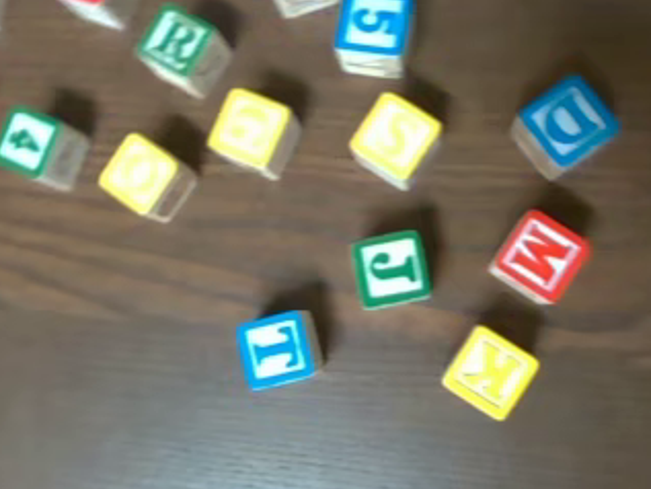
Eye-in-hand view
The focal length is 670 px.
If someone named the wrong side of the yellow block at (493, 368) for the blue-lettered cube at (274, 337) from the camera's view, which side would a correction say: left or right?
Left.
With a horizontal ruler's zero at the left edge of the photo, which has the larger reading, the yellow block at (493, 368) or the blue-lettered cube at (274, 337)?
The yellow block.
